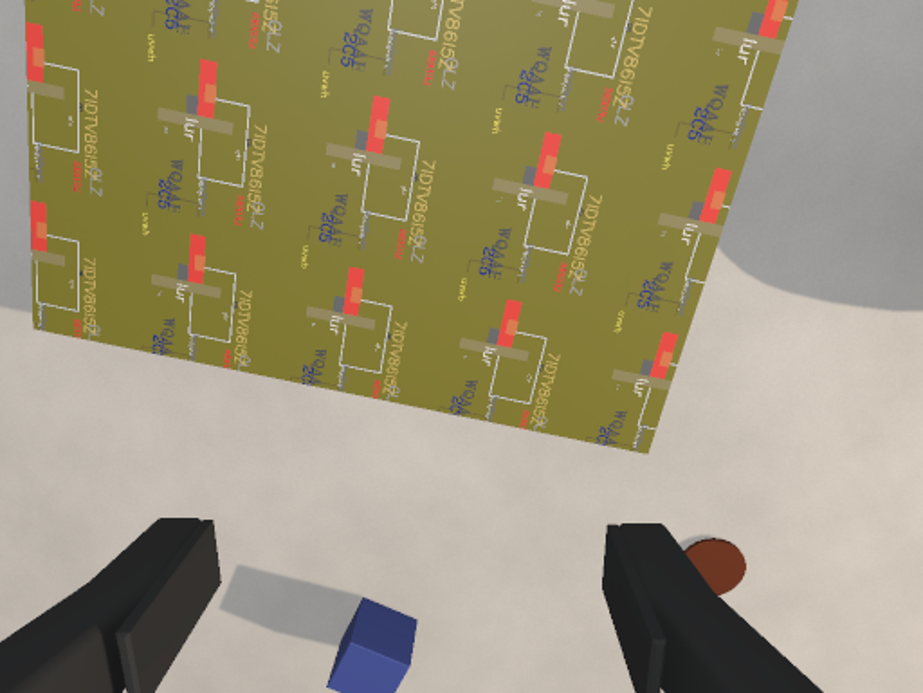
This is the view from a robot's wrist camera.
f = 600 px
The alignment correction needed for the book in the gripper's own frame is 12 mm left and 59 mm up.
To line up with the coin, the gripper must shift right.
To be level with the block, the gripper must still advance 91 mm.
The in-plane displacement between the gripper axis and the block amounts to 25 mm left and 107 mm down.
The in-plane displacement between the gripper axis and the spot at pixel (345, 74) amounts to 27 mm left and 92 mm up.
